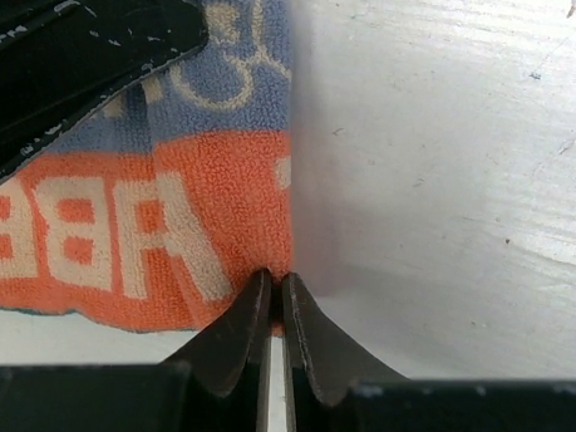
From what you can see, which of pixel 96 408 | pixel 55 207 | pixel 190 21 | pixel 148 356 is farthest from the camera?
pixel 148 356

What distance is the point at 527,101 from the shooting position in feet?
0.461

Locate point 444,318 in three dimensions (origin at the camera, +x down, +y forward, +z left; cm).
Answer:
(3.4, 16.5, -5.3)

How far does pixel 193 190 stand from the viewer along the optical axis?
5.71 inches

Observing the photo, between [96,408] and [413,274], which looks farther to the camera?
[413,274]

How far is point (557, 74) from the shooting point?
0.449 feet

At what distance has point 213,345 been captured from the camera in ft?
0.289

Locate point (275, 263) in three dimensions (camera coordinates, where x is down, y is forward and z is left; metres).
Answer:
(0.014, 0.151, 0.004)

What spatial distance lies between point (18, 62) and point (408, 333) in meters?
0.141

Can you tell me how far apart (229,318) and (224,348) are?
16 mm

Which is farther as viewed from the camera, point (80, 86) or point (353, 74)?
point (353, 74)

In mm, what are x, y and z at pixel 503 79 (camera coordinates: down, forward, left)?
(-39, 141, -61)

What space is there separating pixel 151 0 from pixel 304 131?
0.201ft

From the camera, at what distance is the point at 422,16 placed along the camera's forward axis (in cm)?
14.3

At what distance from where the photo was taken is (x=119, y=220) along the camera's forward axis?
0.552ft

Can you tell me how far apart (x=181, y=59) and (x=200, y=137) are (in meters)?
0.022

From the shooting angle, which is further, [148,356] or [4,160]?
[148,356]

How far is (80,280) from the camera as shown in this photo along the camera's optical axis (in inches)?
7.03

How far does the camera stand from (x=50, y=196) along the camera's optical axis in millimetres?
176

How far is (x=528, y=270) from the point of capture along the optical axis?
0.153m

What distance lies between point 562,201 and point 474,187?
25mm

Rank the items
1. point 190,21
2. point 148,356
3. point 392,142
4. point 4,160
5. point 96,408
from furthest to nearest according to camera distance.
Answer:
point 148,356 → point 392,142 → point 190,21 → point 4,160 → point 96,408

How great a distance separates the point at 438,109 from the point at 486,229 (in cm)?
4.0
